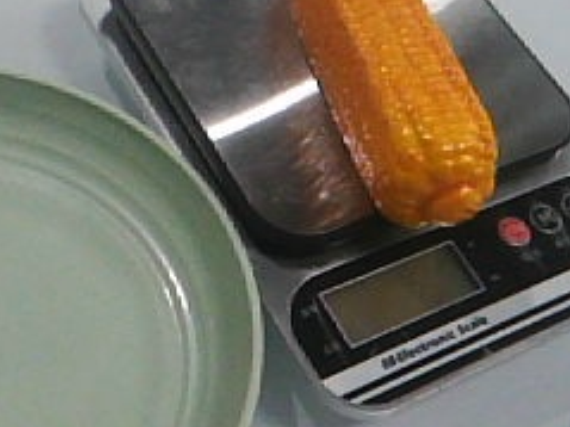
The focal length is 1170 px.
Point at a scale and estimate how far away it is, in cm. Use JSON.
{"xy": [389, 311], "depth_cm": 37.6}
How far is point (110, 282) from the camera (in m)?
0.382
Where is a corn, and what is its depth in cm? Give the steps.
Position in the image: (399, 94)
Edge pixels: (323, 92), (443, 32)
Span in the image = √((443 − 323)² + (92 − 32)²) = 134 px
Real span ≈ 4.4 cm
Depth = focal length × real span ÷ span in the image = 1170 × 4.4 ÷ 134 = 38.4 cm
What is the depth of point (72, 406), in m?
0.354
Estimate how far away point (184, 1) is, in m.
0.422
